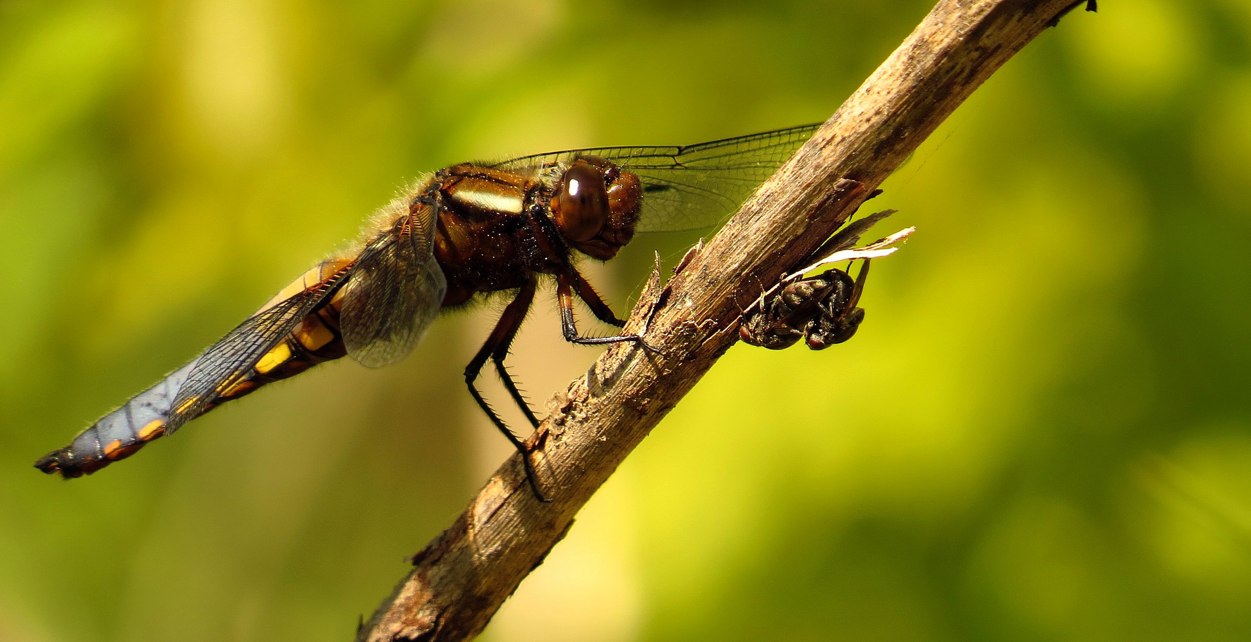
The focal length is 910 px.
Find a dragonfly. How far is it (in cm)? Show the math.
Pixel: (454, 268)
Edges: (41, 462), (817, 124)
Span in the image = sqrt((817 - 41)**2 + (462 - 124)**2) = 846 px
Actual span ~ 5.6 cm
Distance from the camera = focal length * actual span / span in the image = 910 * 5.6 / 846 = 6.0 cm
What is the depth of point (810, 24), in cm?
7.4
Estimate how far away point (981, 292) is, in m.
0.065
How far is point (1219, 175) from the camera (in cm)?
6.0
